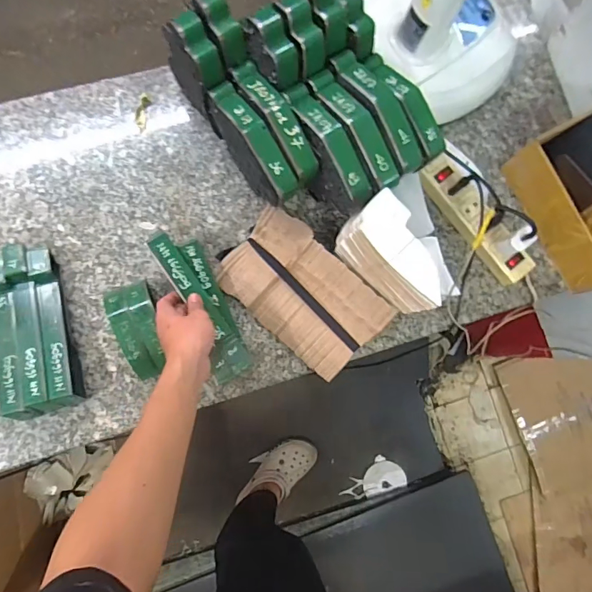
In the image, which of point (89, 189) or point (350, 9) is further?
point (89, 189)

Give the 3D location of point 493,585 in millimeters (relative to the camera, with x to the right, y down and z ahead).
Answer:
(615, 902, 1327)

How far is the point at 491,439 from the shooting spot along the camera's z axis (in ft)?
4.778

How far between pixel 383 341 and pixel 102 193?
50.9 cm

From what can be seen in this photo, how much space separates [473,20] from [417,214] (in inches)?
13.63

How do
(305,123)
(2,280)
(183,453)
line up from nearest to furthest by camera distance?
(183,453)
(305,123)
(2,280)

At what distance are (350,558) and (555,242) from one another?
1.091 metres

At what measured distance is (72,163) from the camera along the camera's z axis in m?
0.699

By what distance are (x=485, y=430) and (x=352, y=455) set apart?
474 millimetres

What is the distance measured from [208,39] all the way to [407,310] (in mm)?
439

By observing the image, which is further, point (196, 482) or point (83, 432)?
point (196, 482)

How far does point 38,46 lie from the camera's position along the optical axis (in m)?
1.316

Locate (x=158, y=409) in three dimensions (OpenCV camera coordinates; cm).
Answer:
(-14.7, 12.1, 45.9)

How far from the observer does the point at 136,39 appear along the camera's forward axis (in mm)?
1413

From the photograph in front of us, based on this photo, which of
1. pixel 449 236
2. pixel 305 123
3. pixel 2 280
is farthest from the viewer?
pixel 449 236

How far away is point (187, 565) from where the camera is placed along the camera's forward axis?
4.232 ft

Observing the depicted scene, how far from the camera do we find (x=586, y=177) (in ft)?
2.235

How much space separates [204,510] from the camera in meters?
1.335

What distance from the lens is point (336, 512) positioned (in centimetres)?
132.7

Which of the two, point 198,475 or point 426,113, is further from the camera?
point 198,475

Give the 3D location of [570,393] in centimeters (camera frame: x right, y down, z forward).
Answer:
(94.7, 33.5, 149.4)

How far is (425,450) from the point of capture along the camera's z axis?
1426mm

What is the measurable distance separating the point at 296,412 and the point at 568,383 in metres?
0.950
